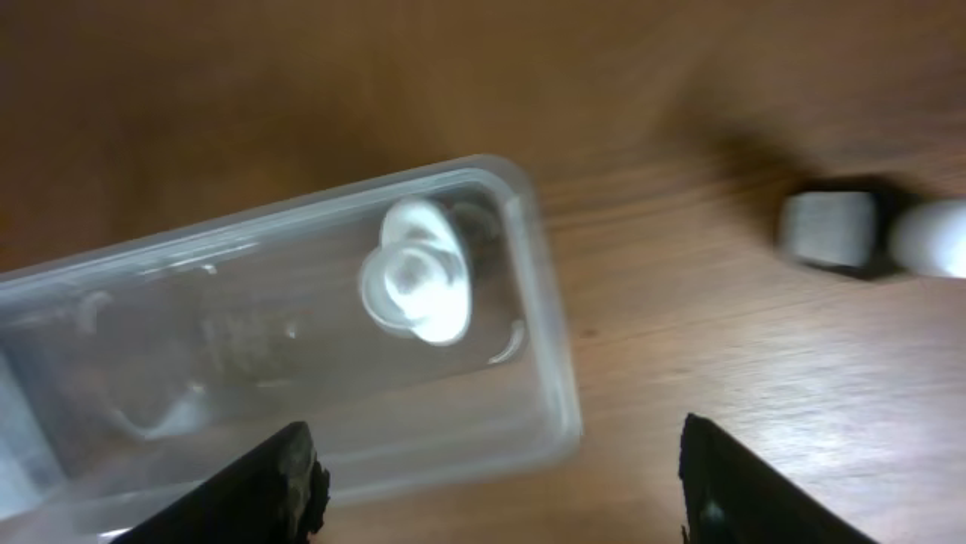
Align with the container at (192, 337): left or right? left
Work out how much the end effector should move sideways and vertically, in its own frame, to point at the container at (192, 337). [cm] 18.9 left; 10.2 down
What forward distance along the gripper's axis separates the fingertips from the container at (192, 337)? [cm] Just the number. 19.9
